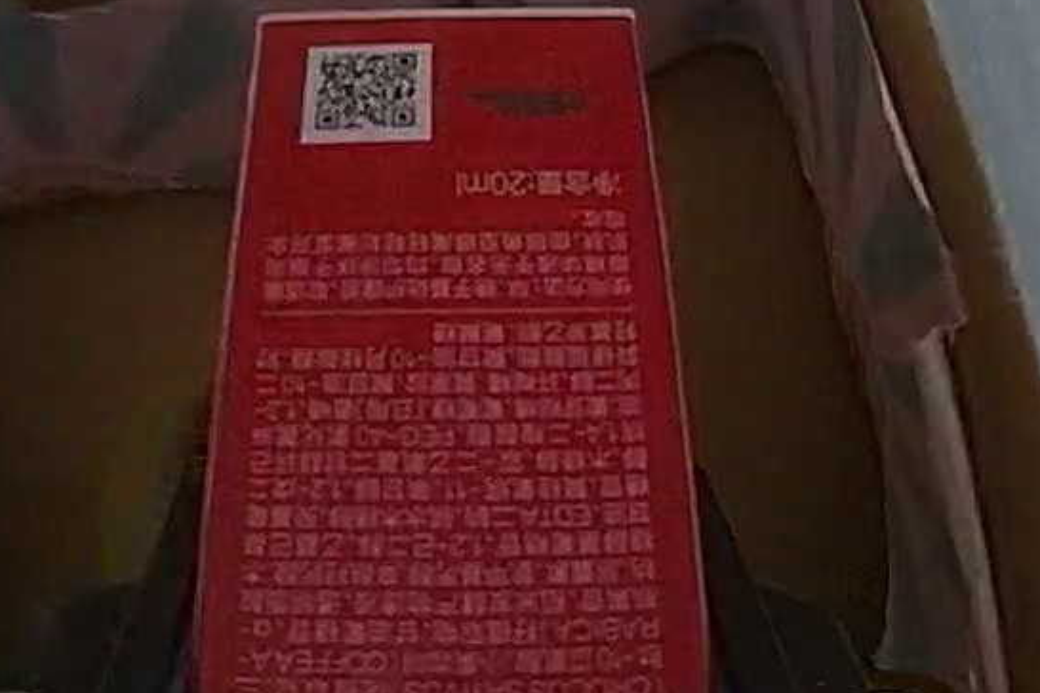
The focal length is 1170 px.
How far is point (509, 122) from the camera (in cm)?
11.1
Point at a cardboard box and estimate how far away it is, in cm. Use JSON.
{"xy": [103, 299], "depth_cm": 24.7}
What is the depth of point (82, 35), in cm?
18.1
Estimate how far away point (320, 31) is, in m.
0.116
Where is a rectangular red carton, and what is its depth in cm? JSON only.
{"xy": [452, 661], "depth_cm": 8.5}
